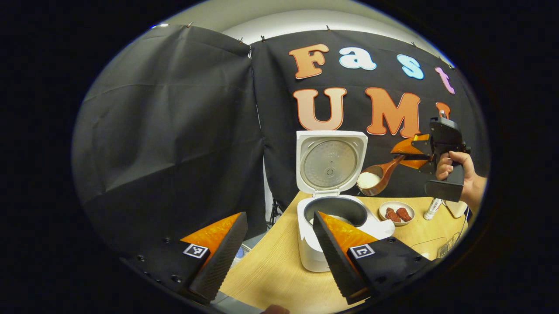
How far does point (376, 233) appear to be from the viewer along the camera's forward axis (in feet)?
0.728

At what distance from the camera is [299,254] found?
0.356m

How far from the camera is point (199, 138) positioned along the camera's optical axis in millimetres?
575

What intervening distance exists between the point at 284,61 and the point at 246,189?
3.538ft

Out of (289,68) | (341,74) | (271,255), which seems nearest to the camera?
(271,255)

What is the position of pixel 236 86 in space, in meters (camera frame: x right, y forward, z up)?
(-0.269, 0.763, 0.523)

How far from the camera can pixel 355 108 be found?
2.154 feet

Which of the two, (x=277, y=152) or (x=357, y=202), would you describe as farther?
(x=277, y=152)

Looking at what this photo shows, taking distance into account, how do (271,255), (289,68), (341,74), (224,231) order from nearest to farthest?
(224,231) < (271,255) < (341,74) < (289,68)

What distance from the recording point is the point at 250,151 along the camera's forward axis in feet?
3.033

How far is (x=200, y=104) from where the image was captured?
21.98 inches

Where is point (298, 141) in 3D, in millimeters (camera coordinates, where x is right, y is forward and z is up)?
(62, 412, 56)

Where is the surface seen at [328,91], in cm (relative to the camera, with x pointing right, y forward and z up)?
(30.1, 71.1, 45.0)

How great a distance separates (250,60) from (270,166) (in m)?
1.014

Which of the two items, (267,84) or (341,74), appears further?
(267,84)

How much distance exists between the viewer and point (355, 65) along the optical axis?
566 millimetres

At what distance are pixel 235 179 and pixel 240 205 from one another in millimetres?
216

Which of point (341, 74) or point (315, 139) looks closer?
point (315, 139)

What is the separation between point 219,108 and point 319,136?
56.2cm

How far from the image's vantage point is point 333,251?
0.073 metres

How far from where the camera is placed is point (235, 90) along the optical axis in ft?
2.478

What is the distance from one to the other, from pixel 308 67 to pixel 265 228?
157.4cm

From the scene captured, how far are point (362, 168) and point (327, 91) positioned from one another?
554 mm
